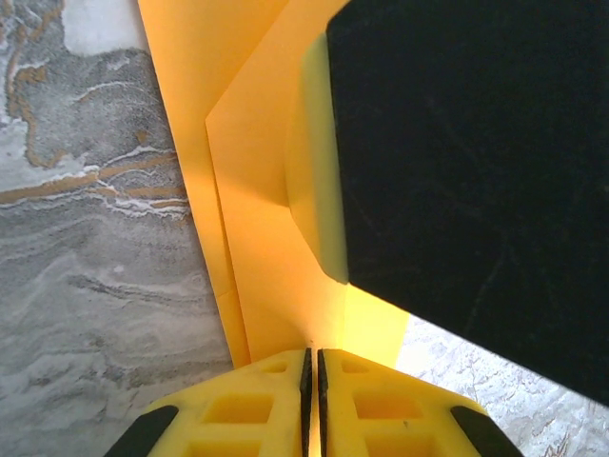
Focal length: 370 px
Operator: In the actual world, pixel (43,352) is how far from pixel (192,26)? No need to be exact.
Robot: 3 in
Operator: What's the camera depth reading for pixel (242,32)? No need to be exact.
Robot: 4 in
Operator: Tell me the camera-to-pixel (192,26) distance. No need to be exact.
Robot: 3 in
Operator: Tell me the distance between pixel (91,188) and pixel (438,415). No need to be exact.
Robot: 3 in
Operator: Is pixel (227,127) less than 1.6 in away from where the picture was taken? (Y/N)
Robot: N
